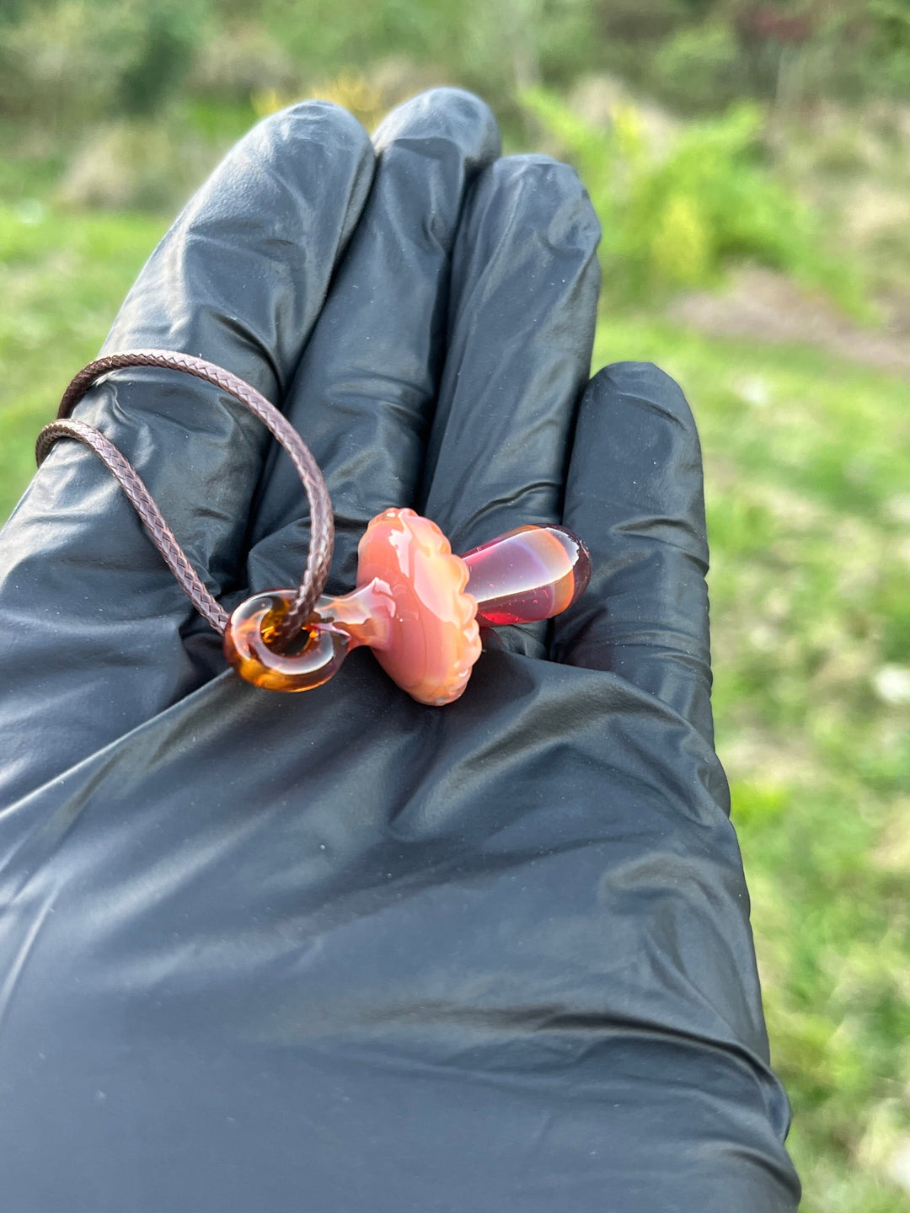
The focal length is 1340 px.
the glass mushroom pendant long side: 49 mm.
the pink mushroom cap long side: 26 mm.
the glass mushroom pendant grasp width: 26 mm.
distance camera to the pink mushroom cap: 173 mm.
